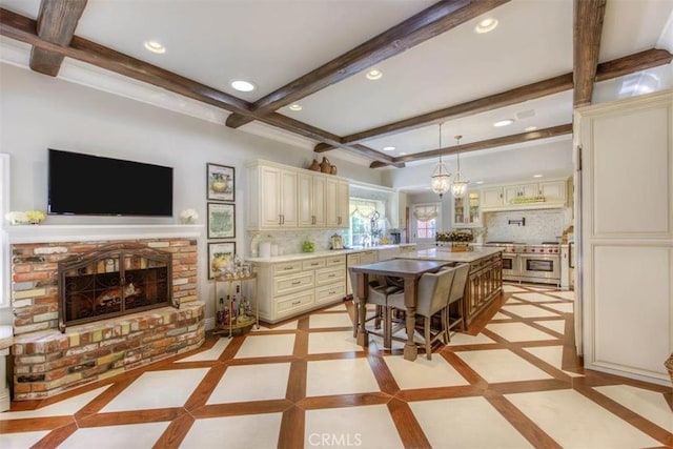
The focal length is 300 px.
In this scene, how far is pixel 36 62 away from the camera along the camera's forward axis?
2.54 metres

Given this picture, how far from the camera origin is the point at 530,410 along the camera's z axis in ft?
7.00

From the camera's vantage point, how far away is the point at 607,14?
218cm

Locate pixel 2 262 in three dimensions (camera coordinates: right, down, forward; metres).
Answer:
(-2.81, 0.32, 2.49)

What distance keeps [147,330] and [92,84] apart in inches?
98.9

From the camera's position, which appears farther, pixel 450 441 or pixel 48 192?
pixel 48 192

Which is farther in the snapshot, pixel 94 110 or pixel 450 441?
pixel 94 110

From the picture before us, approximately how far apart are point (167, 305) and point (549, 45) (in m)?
4.52

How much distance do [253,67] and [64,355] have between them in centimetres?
303

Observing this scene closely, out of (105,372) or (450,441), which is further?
(105,372)

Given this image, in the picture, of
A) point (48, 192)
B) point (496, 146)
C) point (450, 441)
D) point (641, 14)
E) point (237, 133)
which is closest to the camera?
point (450, 441)

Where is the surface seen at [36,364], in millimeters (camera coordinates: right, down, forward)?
(-2392, 1114, 2359)

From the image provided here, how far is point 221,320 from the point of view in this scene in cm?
375

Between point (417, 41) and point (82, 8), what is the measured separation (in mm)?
2298

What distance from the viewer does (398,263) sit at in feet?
12.1

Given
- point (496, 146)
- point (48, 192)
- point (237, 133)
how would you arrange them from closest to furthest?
1. point (48, 192)
2. point (237, 133)
3. point (496, 146)

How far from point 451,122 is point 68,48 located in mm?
4491

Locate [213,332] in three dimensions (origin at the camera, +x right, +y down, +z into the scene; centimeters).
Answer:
(-154, 136, 371)

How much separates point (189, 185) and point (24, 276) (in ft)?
5.65

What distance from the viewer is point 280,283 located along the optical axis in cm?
413

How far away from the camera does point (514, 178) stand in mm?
6297

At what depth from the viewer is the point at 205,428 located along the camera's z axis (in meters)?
2.00

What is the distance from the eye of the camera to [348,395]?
2.35 metres
